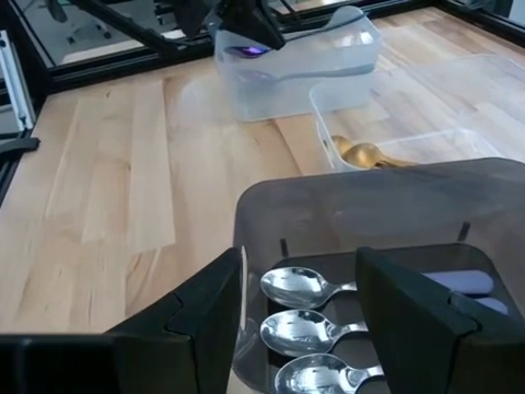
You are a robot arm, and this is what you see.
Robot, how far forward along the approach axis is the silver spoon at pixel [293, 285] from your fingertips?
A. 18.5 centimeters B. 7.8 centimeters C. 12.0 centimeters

C.

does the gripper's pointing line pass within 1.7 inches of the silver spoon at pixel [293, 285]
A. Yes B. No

B.

